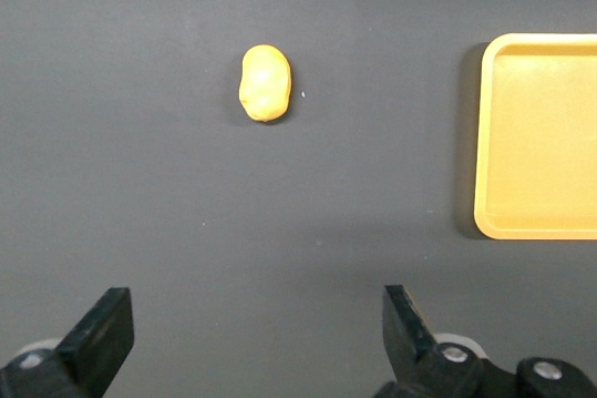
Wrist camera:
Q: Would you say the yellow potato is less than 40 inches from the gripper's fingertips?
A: Yes.
